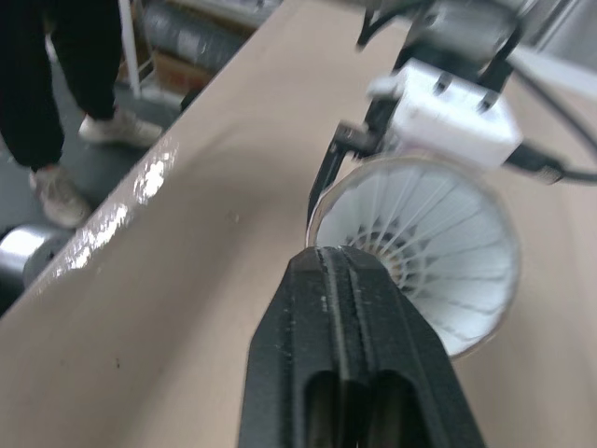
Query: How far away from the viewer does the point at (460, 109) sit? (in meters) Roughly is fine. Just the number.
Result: 0.13
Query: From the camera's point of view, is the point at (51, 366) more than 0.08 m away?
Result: yes
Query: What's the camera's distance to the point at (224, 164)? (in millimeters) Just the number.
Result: 285
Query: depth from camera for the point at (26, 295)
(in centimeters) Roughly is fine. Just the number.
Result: 20
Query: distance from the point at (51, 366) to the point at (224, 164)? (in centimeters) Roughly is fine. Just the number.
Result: 17
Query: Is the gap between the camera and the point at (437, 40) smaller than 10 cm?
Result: no
